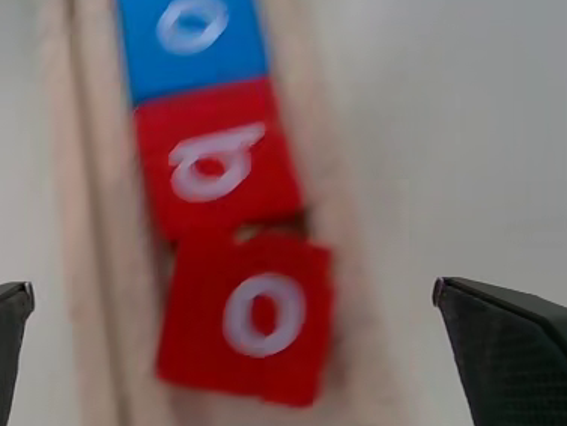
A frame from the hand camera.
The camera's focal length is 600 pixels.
| farther from viewpoint point 87,47 vs point 157,258 | point 87,47 |
| range to point 223,59 | 138 millimetres |
| farther from viewpoint point 87,237 vs point 563,345 | point 87,237 |
| point 72,100 depth (from camera) | 140 millimetres |
| range point 157,258 to point 563,345 | 79 millimetres |
| point 223,59 ↔ point 87,237 distance | 51 millimetres |
| camera range to point 200,420 | 114 millimetres |
